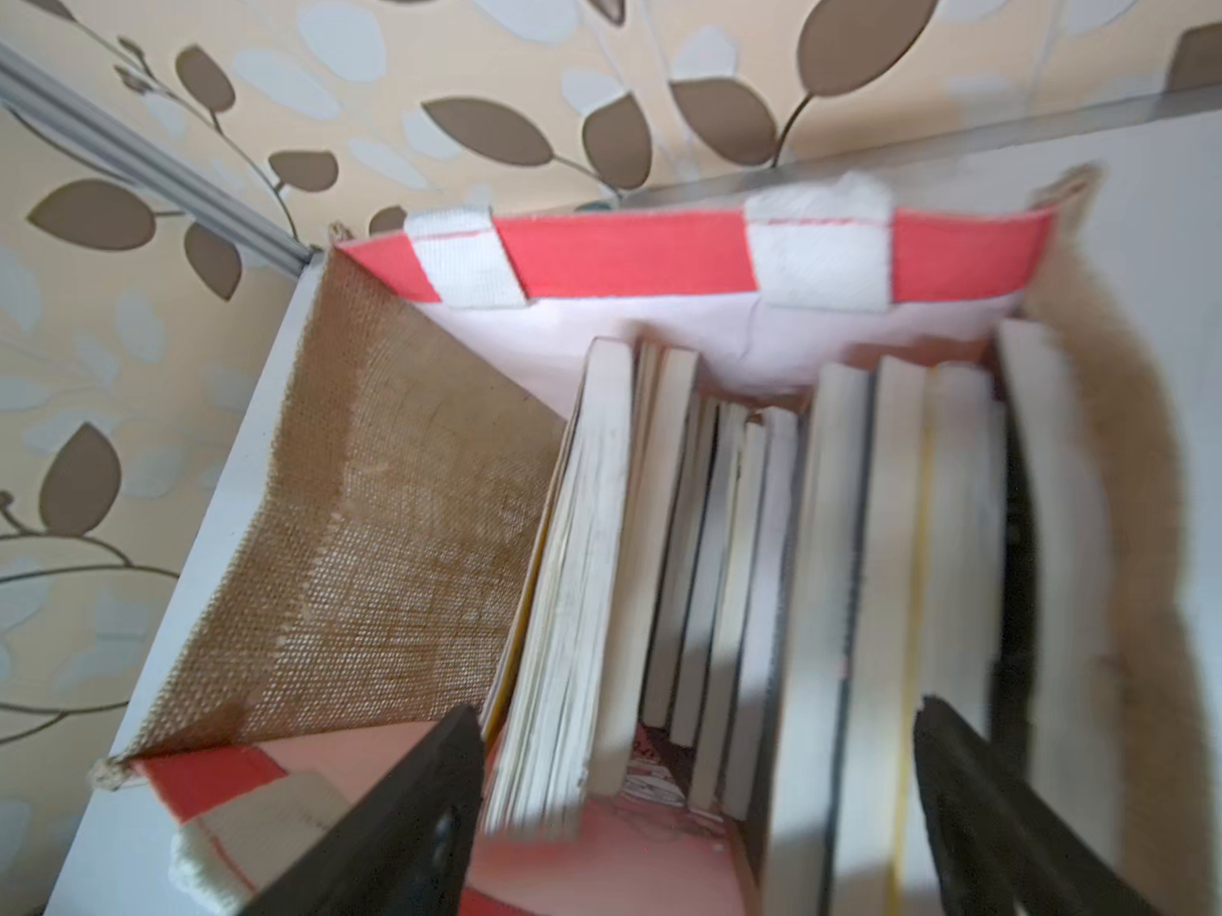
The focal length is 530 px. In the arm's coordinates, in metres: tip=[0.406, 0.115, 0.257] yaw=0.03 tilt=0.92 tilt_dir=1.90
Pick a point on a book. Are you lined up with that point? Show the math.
Book: at (733, 414)
Spot straight below the gripper: (764, 717)
Gap right in the image ≈ -0.018 m
Gap up in the image ≈ 0.107 m
Image right, in the arm's axes = (cos(yaw), sin(yaw)) = (cos(0.03), sin(0.03)) = (1.000, 0.030)
Image up, in the arm's axes = (-sin(yaw), cos(yaw)) = (-0.030, 1.000)
Move = gap right × image right + gap up × image up = -0.018 × (1.000, 0.030) + 0.107 × (-0.030, 1.000) = (-0.021, 0.106) m
New position = tip + move = (0.406, 0.115) + (-0.021, 0.106) = (0.385, 0.221) m
Length of the move = √((-0.021)² + 0.106²) = 0.108 m
Lined up (within 0.02 m)? 0.108 ≥ 0.02, so no
